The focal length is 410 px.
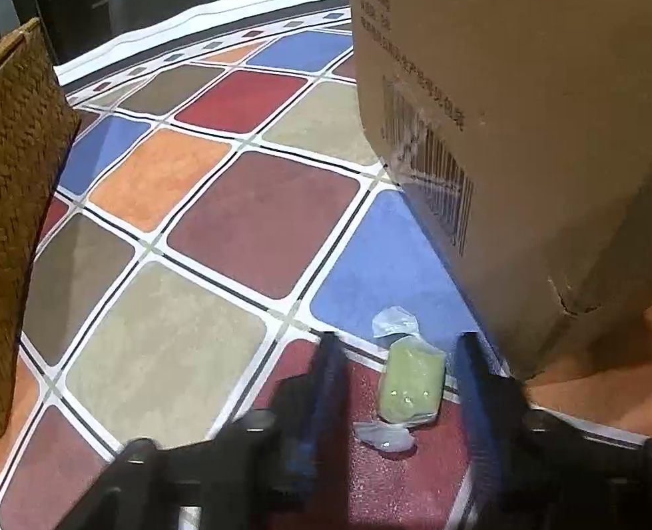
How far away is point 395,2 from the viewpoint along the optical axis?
0.101 m

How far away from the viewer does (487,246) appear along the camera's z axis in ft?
0.333

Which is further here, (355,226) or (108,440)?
(355,226)

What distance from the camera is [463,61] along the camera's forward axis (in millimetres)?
80

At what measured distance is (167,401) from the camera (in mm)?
129

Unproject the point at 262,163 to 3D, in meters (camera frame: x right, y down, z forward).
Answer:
(-0.032, -0.049, 0.196)

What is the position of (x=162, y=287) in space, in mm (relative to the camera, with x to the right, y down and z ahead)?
(-67, 10, 158)

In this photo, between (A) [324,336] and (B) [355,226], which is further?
(B) [355,226]

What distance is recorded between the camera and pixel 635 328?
0.113 metres

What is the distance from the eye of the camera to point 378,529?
0.097 m

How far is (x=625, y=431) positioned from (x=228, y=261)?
15.6 centimetres

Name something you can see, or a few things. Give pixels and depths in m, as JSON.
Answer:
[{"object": "table", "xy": [244, 222], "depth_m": 0.173}, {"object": "pale-green wrapped candy", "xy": [408, 382], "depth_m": 0.113}]

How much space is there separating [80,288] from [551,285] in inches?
7.26

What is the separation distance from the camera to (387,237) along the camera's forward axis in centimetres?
15.7

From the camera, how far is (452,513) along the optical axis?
0.096 m

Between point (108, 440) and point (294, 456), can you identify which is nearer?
point (294, 456)

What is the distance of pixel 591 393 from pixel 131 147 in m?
0.264

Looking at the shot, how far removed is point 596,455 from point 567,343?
40mm
